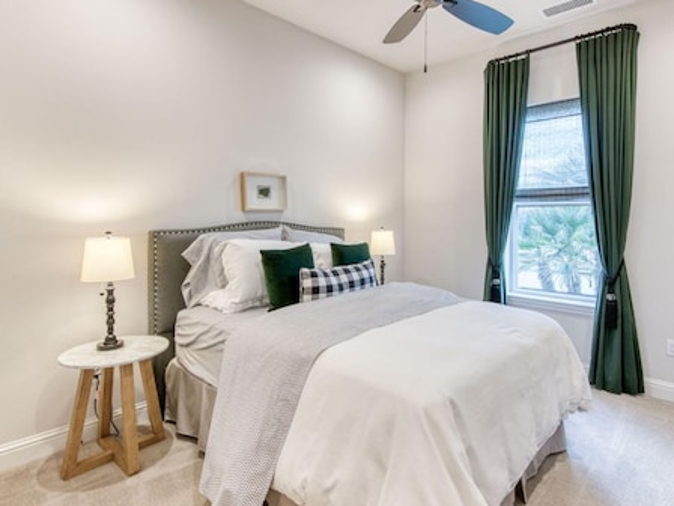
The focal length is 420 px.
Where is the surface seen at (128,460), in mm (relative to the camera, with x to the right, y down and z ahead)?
(-1081, 1098, 2301)

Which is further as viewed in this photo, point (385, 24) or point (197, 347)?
point (385, 24)

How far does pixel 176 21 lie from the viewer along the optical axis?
308 cm

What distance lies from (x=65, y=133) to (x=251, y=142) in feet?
4.03

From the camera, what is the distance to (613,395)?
2.97 meters

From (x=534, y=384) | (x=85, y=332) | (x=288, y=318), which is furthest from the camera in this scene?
(x=85, y=332)

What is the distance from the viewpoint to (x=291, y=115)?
372 centimetres

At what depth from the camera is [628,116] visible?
2977 millimetres

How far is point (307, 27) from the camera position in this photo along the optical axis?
3776 mm

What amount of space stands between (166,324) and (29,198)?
3.38ft

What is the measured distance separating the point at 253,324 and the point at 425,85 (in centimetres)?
350

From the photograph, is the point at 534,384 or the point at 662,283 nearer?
the point at 534,384

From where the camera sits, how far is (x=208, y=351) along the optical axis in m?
2.48

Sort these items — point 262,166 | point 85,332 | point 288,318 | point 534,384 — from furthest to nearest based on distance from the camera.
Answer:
point 262,166, point 85,332, point 288,318, point 534,384

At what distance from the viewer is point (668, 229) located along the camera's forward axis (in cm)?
287

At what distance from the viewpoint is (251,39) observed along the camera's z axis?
3.47m

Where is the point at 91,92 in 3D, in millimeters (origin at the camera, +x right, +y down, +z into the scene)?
(-1429, -938, 2717)

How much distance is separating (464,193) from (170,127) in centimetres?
270

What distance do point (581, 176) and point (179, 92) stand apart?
3.19 m

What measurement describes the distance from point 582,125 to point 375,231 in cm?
209

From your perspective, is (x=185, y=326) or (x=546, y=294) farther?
(x=546, y=294)

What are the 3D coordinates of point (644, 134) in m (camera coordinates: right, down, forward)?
(2.35, -0.90, 2.98)

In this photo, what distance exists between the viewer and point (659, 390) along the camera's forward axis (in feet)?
9.50
